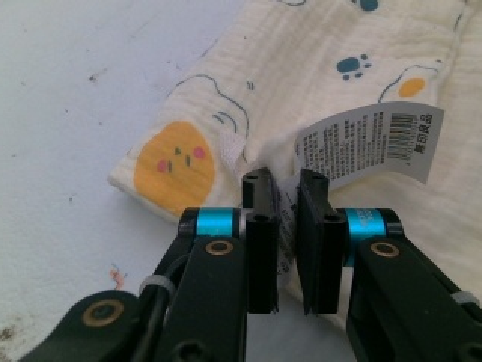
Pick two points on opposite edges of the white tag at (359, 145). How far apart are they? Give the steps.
Actual size ≈ 4.4 cm
Edge pixels: (295, 150), (438, 140)
Size in the image = √((438 - 295)² + (150 - 140)²) = 143 px
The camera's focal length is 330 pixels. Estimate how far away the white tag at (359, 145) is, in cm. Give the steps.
Distance from the camera = focal length × actual size / size in the image = 330 × 4.4 / 143 = 10.2 cm
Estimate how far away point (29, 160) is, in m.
0.183
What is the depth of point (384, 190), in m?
0.114
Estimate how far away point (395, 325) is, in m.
0.051
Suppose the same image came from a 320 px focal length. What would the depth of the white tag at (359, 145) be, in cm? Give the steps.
Distance from the camera = focal length × actual size / size in the image = 320 × 4.4 / 143 = 9.8 cm
